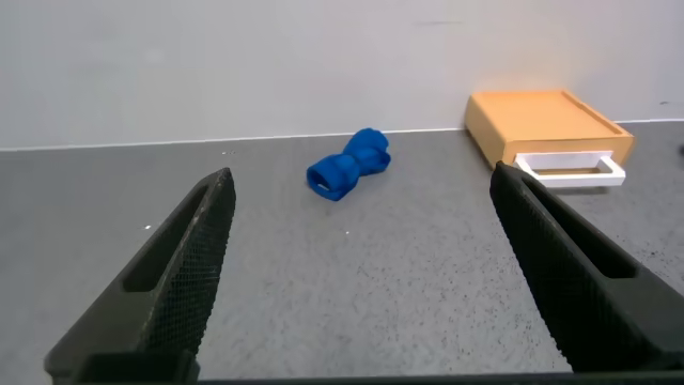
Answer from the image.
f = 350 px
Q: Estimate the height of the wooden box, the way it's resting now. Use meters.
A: 0.078
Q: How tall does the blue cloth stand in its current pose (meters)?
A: 0.055
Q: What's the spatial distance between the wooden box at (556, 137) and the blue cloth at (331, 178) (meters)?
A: 0.364
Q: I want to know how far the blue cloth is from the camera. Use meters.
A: 0.559
